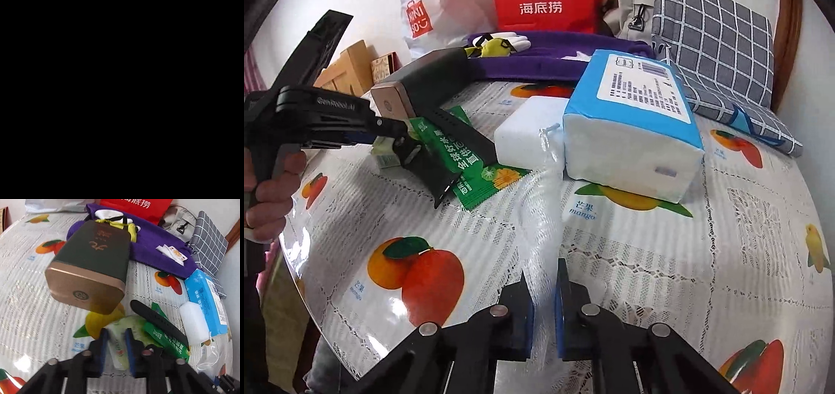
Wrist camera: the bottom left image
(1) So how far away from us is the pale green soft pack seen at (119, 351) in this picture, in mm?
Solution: 104 mm
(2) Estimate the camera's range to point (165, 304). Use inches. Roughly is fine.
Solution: 8 in
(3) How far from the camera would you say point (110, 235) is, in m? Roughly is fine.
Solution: 0.13 m
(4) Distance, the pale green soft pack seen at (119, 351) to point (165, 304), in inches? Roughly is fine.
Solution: 5 in
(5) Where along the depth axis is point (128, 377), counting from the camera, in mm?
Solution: 113 mm
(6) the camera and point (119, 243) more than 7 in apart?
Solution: nope
